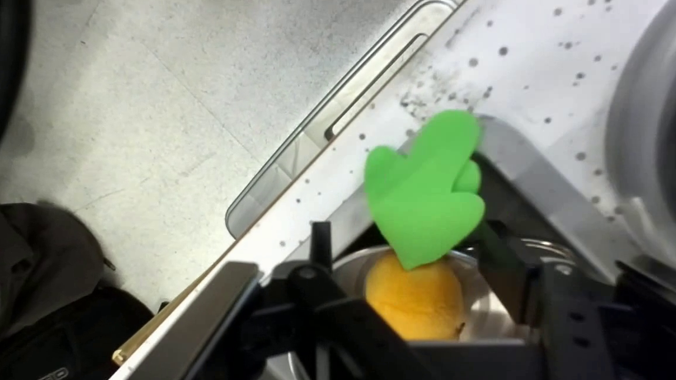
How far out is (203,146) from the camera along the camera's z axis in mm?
917

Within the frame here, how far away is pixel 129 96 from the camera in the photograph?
930 mm

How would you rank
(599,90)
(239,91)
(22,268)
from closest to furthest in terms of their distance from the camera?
(599,90) < (239,91) < (22,268)

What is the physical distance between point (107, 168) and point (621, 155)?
105.9cm

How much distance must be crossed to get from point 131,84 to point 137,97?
0.090 feet

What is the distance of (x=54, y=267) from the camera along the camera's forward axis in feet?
3.330

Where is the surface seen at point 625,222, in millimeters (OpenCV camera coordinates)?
(111, 13, 166)

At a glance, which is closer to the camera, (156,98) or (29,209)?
(156,98)

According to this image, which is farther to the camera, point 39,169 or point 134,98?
point 39,169

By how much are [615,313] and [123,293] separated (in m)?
1.157

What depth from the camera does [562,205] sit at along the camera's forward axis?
0.170 metres

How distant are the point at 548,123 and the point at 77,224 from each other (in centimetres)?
118.2

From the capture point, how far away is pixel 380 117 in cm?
17.8

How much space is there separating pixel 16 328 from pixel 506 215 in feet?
3.652

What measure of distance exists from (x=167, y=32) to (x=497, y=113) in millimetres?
853

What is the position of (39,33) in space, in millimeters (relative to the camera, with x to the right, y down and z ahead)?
(-647, -341, 943)

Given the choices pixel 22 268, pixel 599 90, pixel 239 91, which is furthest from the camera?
pixel 22 268

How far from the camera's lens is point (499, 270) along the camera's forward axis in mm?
136

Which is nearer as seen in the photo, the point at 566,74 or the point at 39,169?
the point at 566,74

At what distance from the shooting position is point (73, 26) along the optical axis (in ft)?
3.003

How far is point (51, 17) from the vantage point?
92.3cm

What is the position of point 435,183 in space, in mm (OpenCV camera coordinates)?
(35, -2, 152)

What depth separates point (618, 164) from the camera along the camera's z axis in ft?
0.520
